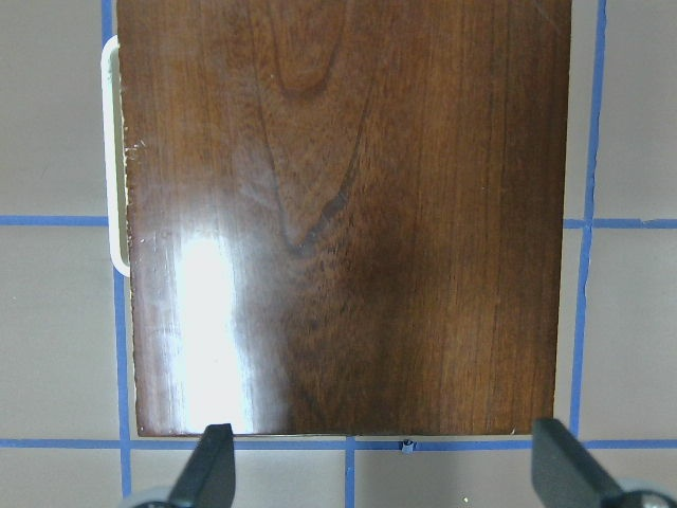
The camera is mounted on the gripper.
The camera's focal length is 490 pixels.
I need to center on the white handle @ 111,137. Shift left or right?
Left
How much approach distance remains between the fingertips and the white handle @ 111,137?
Approximately 19.1 centimeters
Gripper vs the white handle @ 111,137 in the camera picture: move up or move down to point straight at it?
Up
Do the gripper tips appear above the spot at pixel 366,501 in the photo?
Yes
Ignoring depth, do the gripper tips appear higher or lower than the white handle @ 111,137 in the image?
Lower
